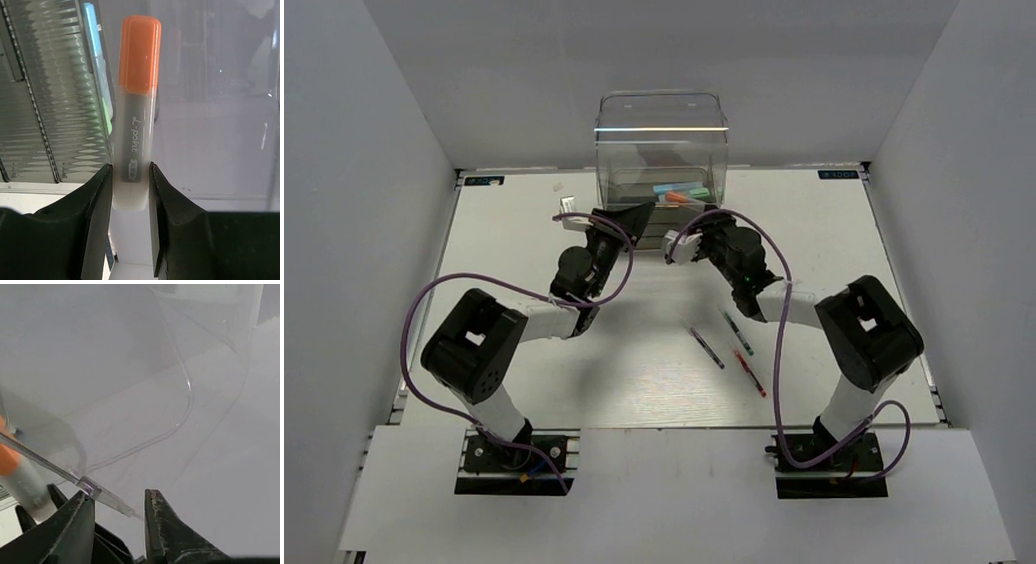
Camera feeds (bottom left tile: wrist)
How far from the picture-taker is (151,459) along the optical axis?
0.79 metres

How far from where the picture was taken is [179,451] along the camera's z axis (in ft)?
2.57

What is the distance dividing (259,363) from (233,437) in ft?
0.56

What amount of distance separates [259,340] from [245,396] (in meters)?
0.13

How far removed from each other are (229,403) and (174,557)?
29.17 inches

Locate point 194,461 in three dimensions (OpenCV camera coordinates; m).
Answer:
(0.110, 0.077, 0.771)

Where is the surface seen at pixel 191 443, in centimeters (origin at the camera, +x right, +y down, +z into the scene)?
(10.5, 4.1, 78.4)

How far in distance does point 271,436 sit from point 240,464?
0.272ft

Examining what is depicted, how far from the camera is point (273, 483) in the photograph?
72.7 centimetres

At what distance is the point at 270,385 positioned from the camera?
0.79m

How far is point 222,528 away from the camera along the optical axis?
28.34 inches

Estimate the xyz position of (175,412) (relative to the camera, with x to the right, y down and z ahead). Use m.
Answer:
(0.074, -0.023, 0.801)

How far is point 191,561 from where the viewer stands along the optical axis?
0.250ft

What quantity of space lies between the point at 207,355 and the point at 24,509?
2.128 ft

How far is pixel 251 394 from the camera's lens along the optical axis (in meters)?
0.79

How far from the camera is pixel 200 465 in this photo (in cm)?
76.7

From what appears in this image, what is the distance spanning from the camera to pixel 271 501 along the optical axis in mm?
716

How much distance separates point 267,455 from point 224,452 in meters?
0.08
